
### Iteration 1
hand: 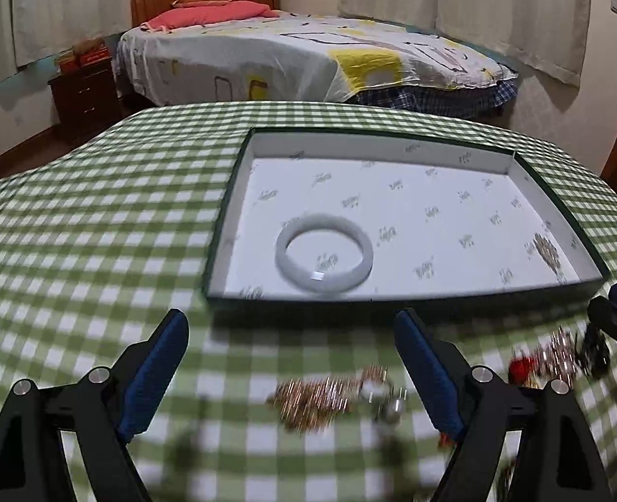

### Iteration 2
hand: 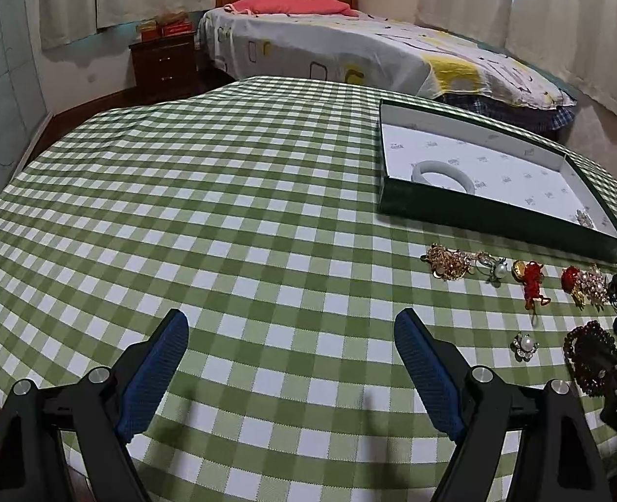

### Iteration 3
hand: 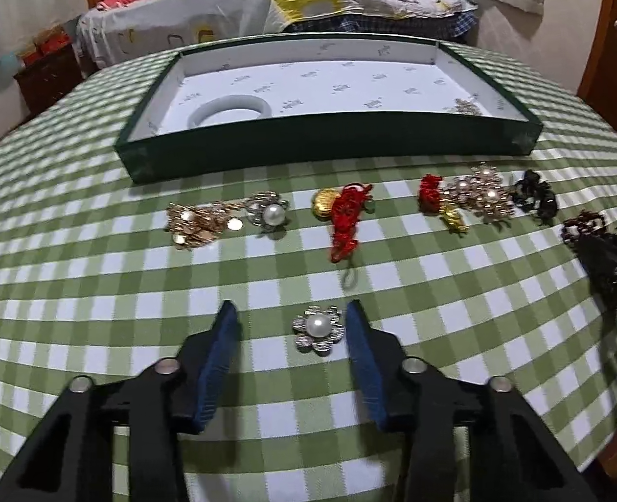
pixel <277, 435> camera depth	4.0 inches
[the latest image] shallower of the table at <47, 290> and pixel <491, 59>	the table at <47, 290>
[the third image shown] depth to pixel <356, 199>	6.5 inches
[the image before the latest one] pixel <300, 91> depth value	20.6 inches
